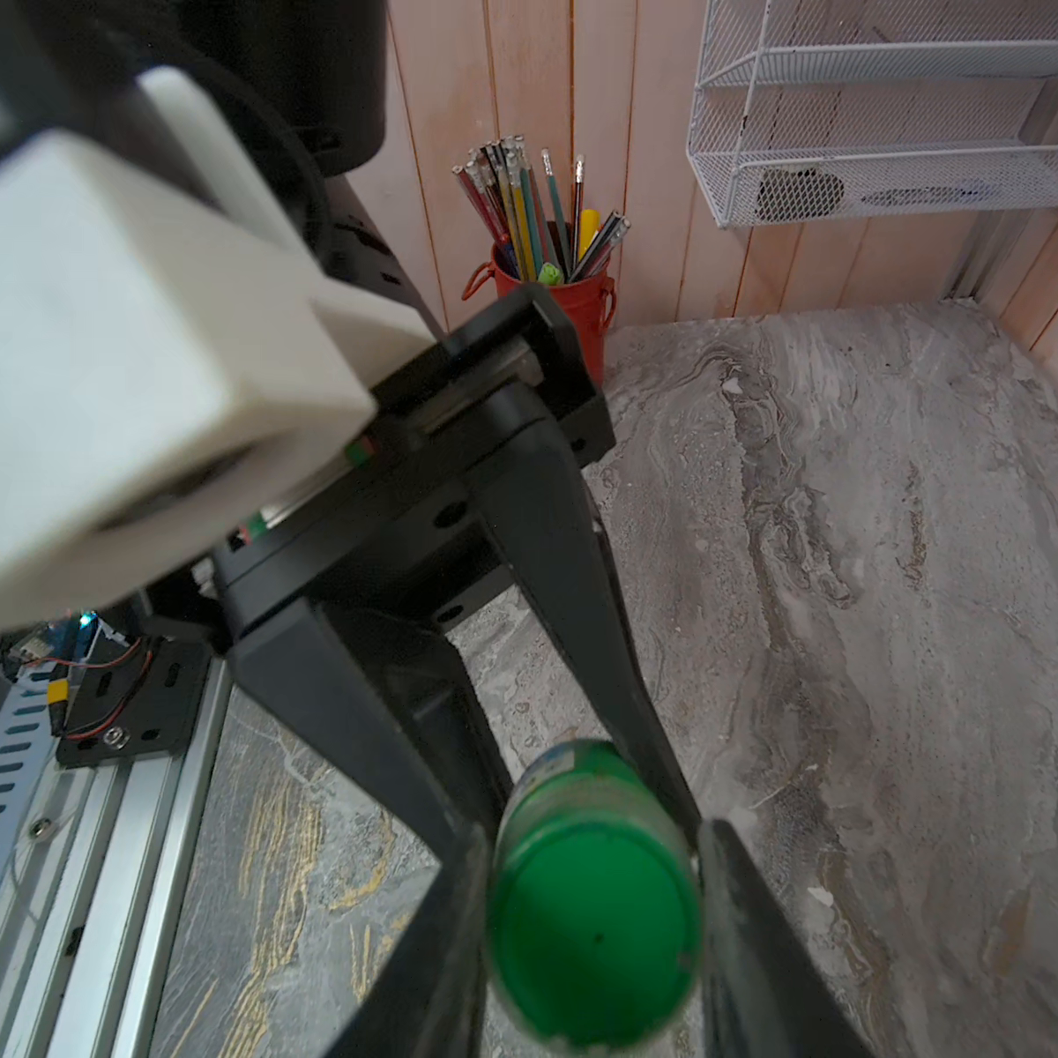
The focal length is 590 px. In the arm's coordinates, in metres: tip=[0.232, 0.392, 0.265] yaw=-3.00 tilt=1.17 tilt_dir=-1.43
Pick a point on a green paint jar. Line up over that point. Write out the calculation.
Green paint jar: pixel (595, 931)
Where the gripper would land: (604, 858)
Offset right in the picture ≈ -0.001 m
Offset up in the picture ≈ -0.011 m
Picture right, in the arm's axes = (cos(yaw), sin(yaw)) = (cos(-3.00), sin(-3.00)) = (-0.990, -0.141)
Picture up, in the arm's axes = (-sin(yaw), cos(yaw)) = (0.141, -0.990)
Move = offset right · picture right + offset up · picture up = -0.001 · (-0.990, -0.141) + (-0.011) · (0.141, -0.990) = (-0.001, 0.011) m
New position = tip + move = (0.232, 0.392) + (-0.001, 0.011) = (0.231, 0.403) m
Length of the move = √((-0.001)² + 0.011²) = 0.011 m
Lined up before the move (within 0.02 m)? 0.011 < 0.02, so yes
